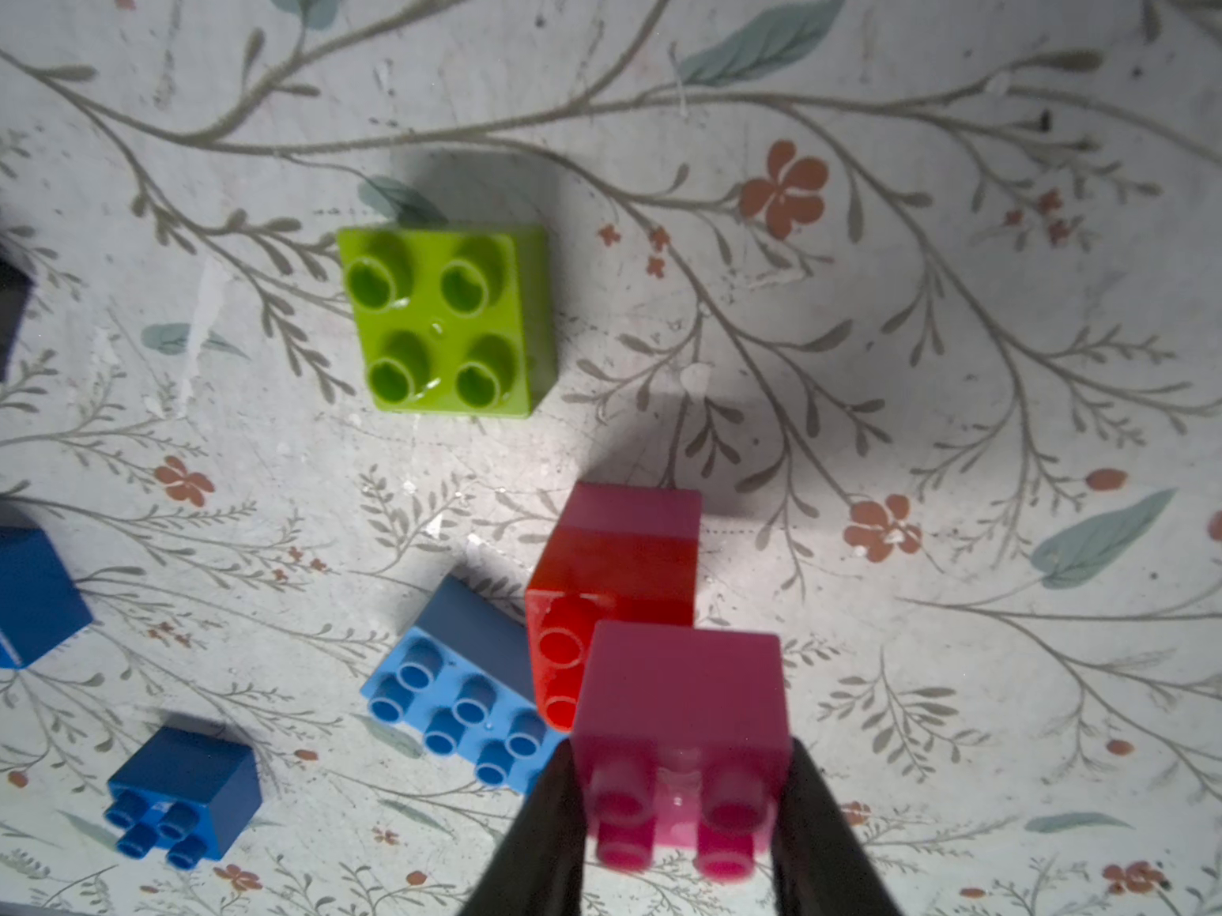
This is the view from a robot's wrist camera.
To grasp the pink brick at (679, 739), the gripper must open about 1.2 inches.
From the lens, the light blue brick at (452, 686) is about 5.4 inches away.
